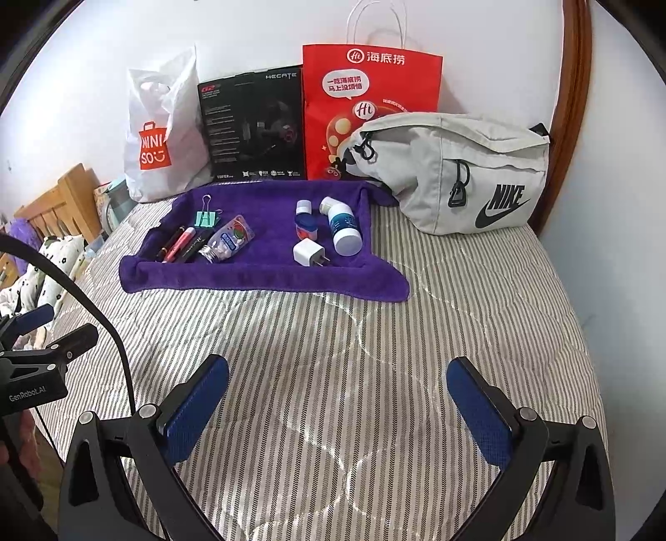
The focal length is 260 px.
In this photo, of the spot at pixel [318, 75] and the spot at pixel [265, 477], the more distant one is the spot at pixel [318, 75].
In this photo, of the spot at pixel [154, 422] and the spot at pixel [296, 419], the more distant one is the spot at pixel [296, 419].
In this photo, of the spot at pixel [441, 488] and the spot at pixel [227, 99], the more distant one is the spot at pixel [227, 99].
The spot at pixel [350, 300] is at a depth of 11.4 inches.
